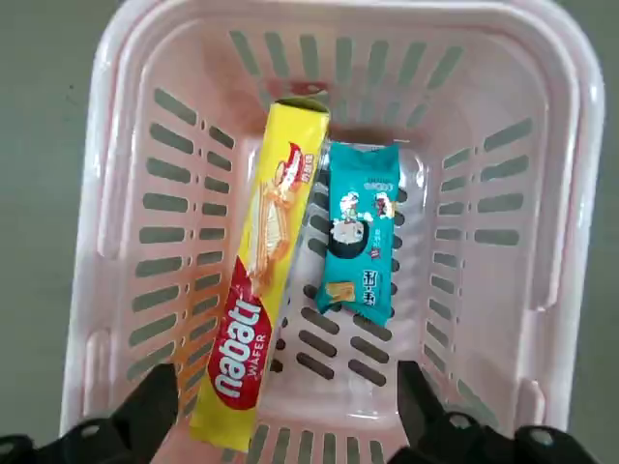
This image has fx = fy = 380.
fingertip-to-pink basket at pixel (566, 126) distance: 6 inches
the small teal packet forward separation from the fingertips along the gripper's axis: 4 inches
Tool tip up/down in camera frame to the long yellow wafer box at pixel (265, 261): up
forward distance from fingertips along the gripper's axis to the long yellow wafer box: 2 inches
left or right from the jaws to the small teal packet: right
